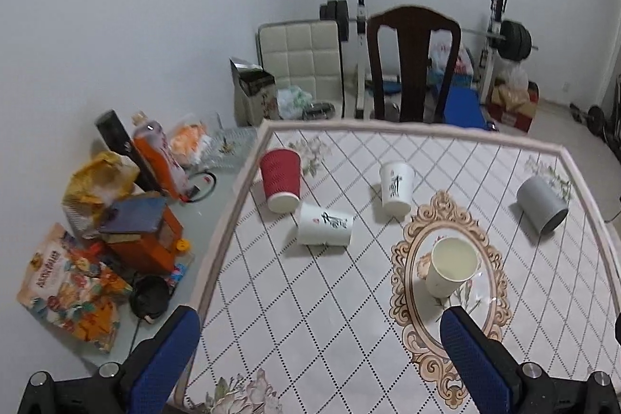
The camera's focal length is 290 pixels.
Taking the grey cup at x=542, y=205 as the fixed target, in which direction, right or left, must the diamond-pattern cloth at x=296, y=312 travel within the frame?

right

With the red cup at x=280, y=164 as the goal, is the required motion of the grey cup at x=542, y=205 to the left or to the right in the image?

left

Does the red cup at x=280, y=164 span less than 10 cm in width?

yes

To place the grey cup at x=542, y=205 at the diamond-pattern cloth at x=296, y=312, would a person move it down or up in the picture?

down

